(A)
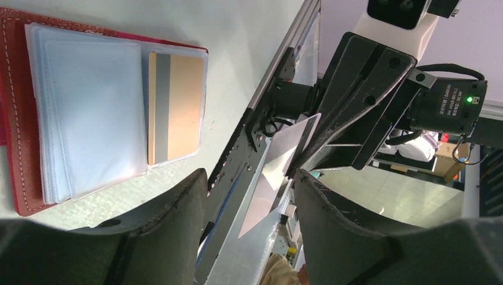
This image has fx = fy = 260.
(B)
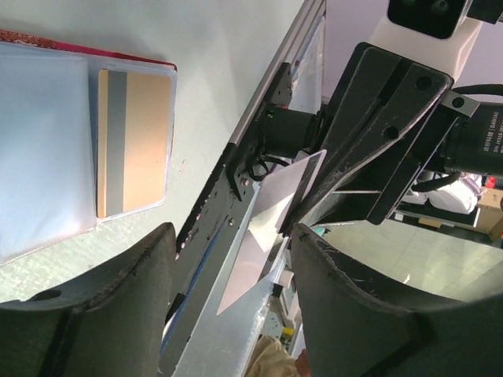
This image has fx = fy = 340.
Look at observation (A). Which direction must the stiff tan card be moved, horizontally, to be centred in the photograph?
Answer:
right
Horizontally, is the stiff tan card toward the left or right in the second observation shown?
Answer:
left
